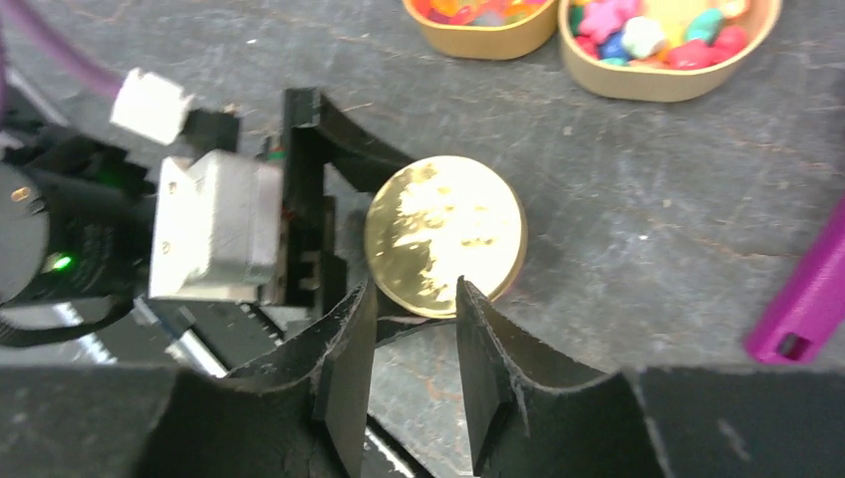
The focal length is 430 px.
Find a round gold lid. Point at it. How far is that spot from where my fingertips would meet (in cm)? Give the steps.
Where the fingertips would meet: at (415, 289), depth: about 15.0 cm
Round gold lid: at (444, 229), depth: about 21.7 cm
Forward = object depth - fingertip depth = 21.7 - 15.0 = 6.7 cm
Right of the fingertips: about 1.4 cm
Down from the fingertips: about -2.2 cm
Distance = sqrt(forward^2 + right^2 + down^2) = sqrt(6.7^2 + 1.4^2 + (-2.2)^2) = 7.2 cm
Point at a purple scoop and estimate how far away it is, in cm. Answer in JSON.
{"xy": [805, 313], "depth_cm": 20.0}
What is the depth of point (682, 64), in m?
0.228
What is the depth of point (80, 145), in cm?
23.5
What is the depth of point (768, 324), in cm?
21.2
